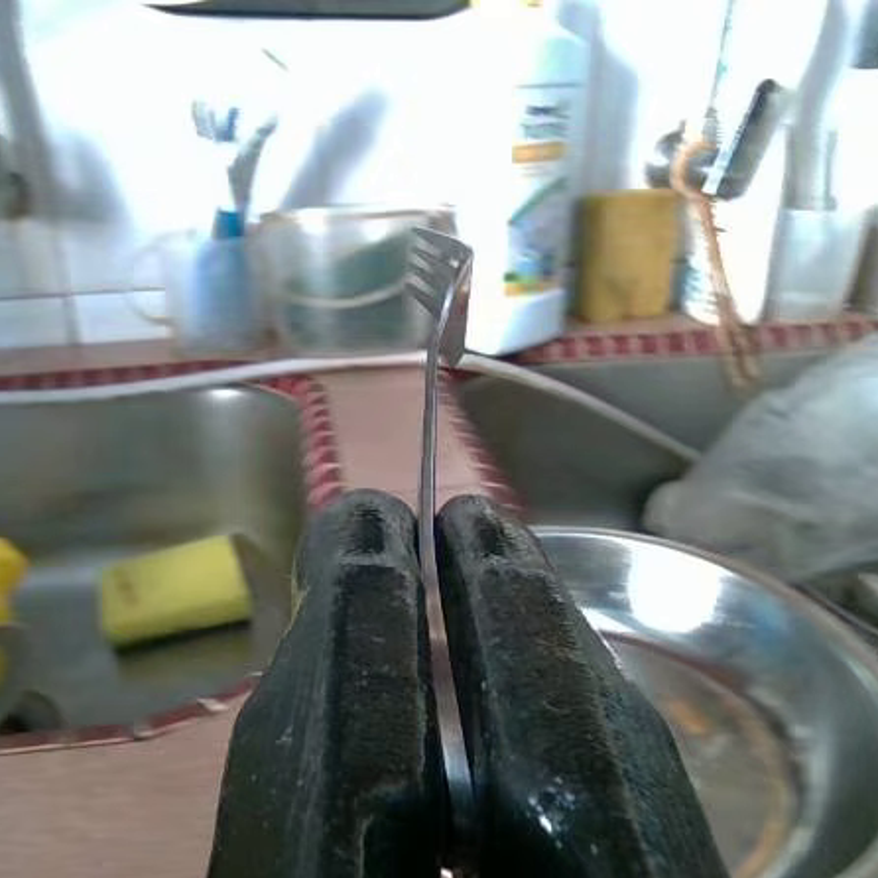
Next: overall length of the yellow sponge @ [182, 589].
Roughly 3.7 inches.
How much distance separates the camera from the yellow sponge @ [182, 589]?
I'd say 20.9 inches.
